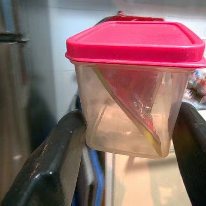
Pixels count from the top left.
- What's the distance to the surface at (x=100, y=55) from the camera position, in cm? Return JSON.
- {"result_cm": 7.2}
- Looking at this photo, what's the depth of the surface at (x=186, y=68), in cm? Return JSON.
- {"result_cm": 6.6}
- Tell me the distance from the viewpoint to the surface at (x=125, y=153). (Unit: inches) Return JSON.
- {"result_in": 4.4}
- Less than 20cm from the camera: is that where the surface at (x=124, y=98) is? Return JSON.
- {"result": true}
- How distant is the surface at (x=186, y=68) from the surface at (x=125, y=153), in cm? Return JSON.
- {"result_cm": 6.8}
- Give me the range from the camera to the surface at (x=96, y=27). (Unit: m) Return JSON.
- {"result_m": 0.115}
